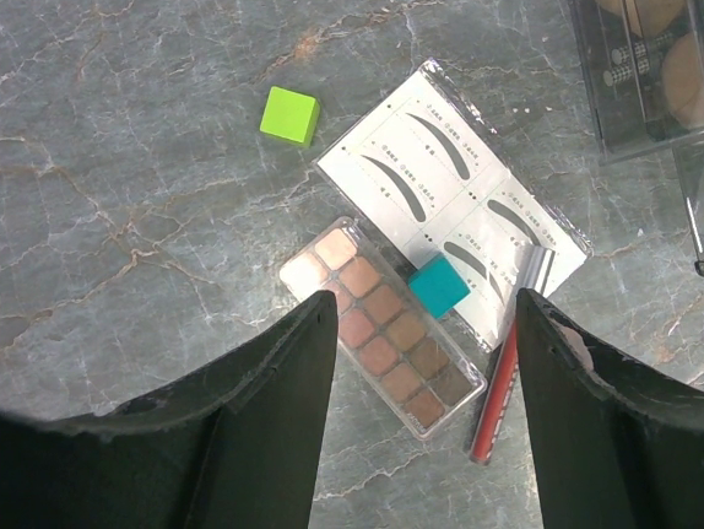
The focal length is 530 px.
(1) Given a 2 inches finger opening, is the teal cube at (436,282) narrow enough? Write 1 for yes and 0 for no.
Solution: 1
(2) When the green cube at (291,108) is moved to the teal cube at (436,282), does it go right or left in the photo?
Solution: right
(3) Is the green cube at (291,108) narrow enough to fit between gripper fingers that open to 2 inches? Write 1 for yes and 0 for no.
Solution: 1
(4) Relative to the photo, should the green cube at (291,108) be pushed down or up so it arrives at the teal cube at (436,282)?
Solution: down
